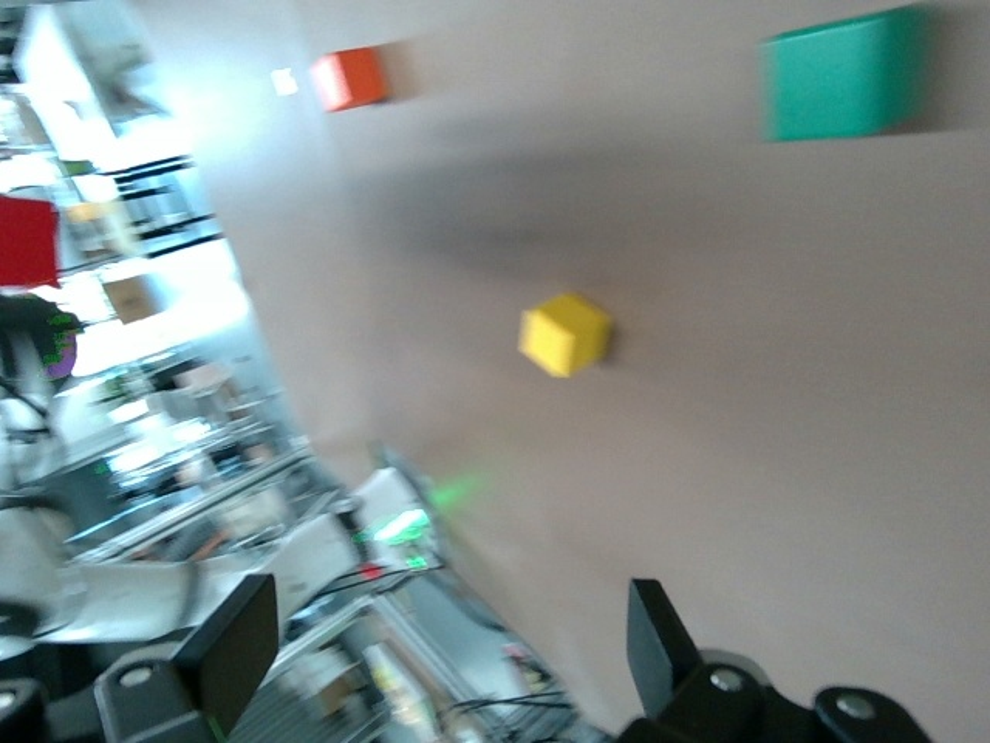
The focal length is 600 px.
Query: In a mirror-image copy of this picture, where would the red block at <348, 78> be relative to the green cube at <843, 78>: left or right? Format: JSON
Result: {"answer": "right"}
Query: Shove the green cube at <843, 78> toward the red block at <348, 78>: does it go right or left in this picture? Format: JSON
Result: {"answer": "left"}
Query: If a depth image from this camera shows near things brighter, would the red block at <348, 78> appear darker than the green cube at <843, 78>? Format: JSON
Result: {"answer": "yes"}
